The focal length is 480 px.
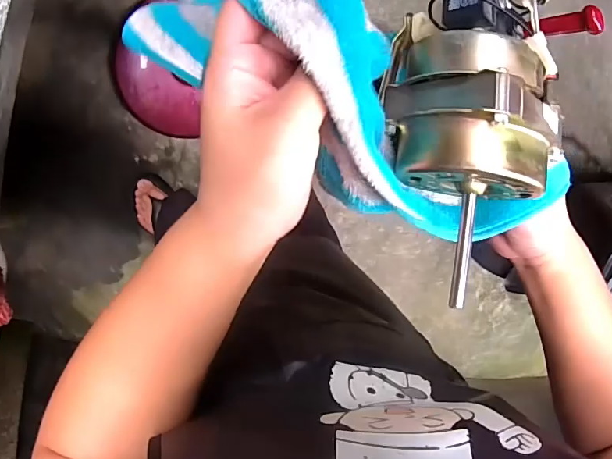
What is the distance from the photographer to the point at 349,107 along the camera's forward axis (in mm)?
207

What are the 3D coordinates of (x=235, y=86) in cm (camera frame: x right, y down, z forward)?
(-3.2, -6.6, 21.4)

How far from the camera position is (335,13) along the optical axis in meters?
0.192

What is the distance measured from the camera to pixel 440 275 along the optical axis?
1731 millimetres

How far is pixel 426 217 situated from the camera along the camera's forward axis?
0.877ft

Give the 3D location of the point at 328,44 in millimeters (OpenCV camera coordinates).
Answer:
(9, -79, 193)

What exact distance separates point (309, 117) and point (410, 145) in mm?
54

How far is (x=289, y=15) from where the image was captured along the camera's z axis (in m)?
0.195

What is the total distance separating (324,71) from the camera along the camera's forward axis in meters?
0.197

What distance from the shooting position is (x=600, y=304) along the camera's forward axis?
1.009 ft

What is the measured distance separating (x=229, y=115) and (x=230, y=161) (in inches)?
0.83

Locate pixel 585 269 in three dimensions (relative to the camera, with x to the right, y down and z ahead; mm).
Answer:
(203, 27, 308)

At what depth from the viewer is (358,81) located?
0.201 m

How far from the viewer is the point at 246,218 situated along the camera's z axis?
0.228m
